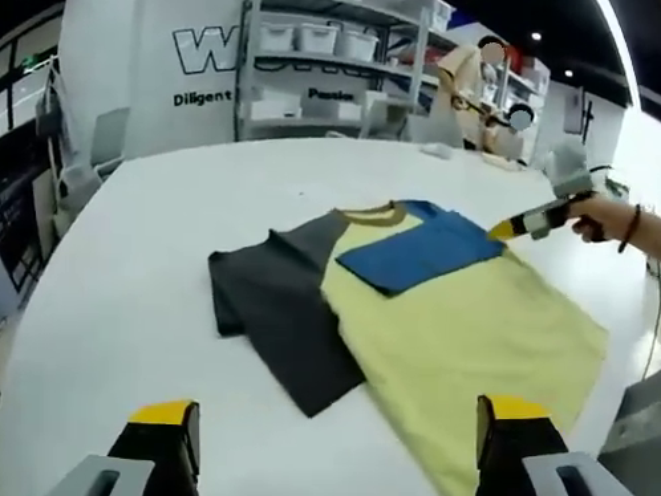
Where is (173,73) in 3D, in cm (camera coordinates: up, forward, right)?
(155.2, 181.6, -135.7)

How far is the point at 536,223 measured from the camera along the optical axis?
305mm

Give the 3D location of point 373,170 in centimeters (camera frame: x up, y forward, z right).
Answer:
(20.8, 72.6, 11.3)

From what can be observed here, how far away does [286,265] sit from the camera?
1.060ft

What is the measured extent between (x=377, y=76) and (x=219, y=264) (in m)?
3.137

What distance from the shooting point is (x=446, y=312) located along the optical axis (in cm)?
28.1

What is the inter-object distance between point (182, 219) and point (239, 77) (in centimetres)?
236.8

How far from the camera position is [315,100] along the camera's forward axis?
257.9 centimetres

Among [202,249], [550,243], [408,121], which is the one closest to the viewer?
[202,249]

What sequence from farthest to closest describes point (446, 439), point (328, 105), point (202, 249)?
point (328, 105) → point (202, 249) → point (446, 439)

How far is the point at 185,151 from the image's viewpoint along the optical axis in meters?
0.844

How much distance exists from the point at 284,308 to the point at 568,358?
1.096 ft

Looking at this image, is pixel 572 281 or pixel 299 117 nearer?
pixel 572 281

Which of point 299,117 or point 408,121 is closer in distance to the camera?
point 408,121

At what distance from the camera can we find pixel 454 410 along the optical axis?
182 millimetres

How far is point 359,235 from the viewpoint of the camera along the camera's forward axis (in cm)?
39.8

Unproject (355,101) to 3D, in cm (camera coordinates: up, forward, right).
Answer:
(144.9, 250.0, 22.9)

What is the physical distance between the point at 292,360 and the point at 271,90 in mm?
2349

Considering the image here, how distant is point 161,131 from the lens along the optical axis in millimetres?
2013

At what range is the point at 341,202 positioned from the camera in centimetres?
51.1

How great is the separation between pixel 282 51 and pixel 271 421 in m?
2.177

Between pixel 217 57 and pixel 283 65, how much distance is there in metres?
0.639

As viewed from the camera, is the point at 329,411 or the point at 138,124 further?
the point at 138,124
